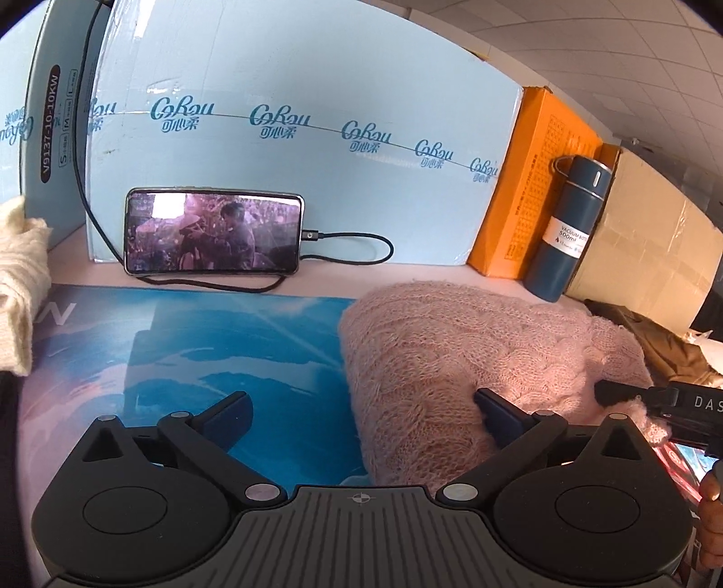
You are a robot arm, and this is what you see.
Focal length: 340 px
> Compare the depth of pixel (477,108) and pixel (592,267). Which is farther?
Pixel (592,267).
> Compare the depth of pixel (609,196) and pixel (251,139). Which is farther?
Pixel (609,196).
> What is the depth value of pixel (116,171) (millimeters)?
Approx. 211 millimetres.
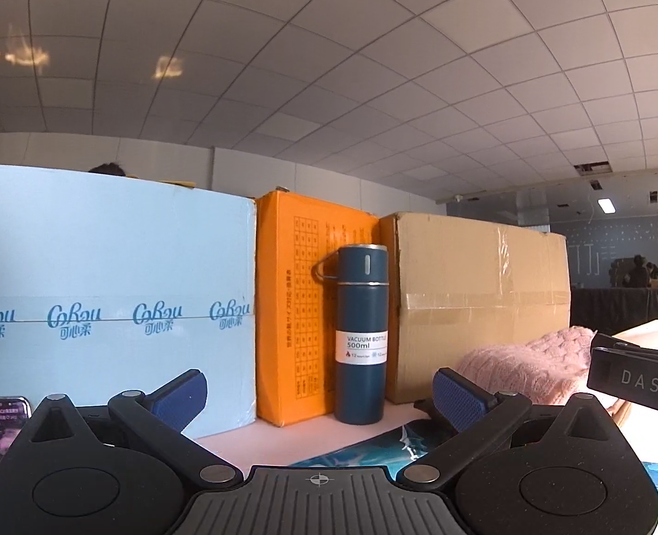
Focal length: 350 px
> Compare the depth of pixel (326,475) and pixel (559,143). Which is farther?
Pixel (559,143).
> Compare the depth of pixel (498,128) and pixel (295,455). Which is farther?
Pixel (498,128).
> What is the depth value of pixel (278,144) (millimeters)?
Approx. 4077 millimetres.
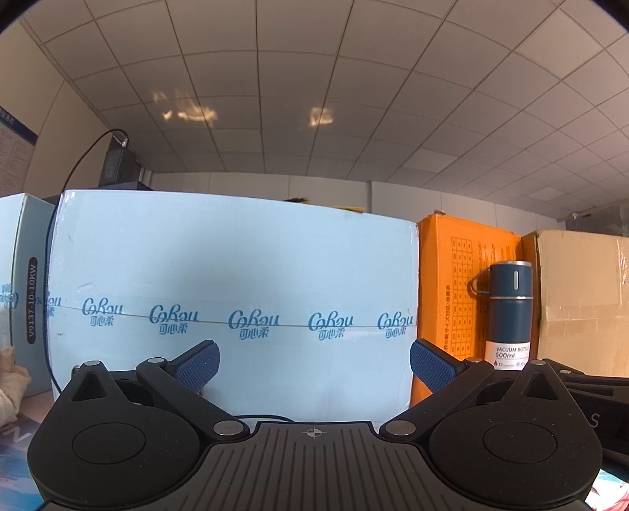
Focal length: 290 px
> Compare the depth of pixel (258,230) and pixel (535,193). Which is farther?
Pixel (535,193).
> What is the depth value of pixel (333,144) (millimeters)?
Approx. 3262 millimetres.
